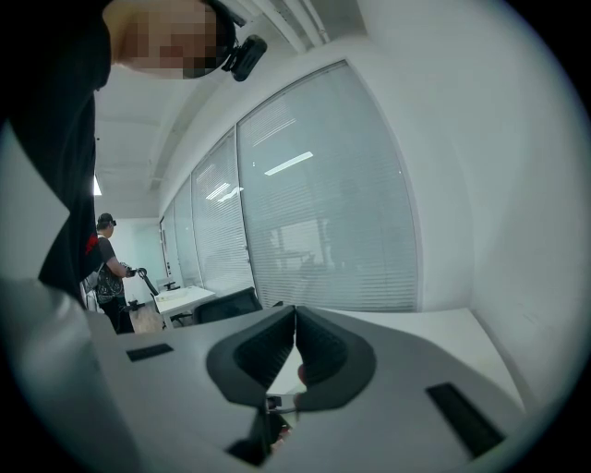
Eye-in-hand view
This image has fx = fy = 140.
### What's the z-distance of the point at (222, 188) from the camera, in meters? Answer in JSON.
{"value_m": 1.213}

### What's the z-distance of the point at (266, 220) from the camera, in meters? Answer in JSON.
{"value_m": 0.945}

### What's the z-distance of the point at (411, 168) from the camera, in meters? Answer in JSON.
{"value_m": 0.486}

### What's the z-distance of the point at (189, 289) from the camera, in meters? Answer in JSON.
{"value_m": 1.508}

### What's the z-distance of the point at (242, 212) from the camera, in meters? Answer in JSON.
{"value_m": 1.065}

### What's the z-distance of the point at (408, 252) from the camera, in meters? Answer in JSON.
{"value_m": 0.534}

